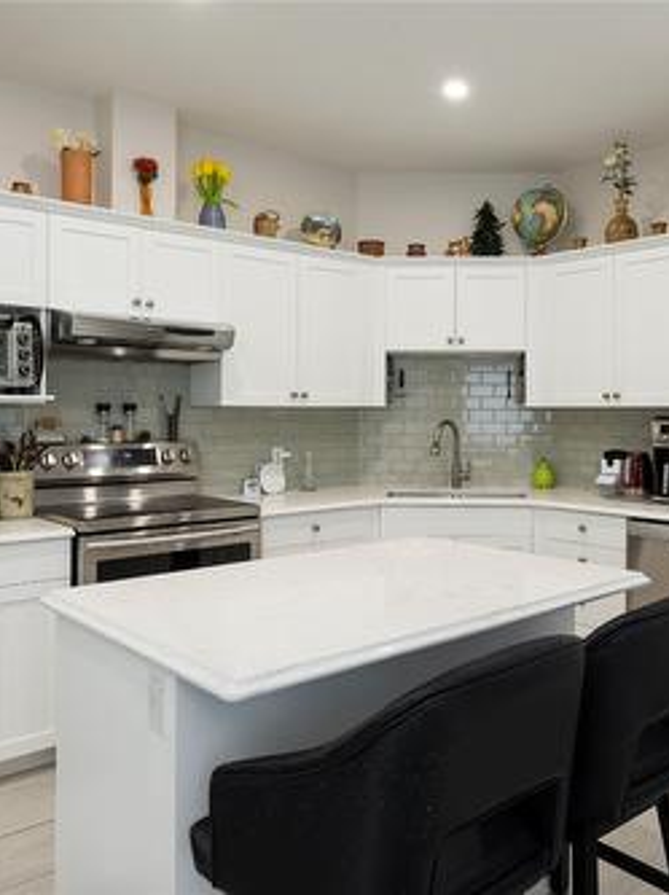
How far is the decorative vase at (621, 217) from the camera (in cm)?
434.8
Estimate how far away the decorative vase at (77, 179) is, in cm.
368.6
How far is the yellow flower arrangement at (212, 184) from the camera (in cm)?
413.3
